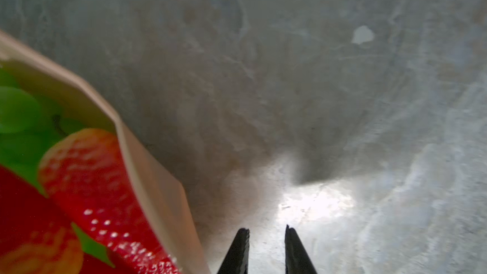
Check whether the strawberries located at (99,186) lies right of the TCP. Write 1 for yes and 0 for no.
0

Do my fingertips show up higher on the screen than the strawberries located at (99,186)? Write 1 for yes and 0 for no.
0

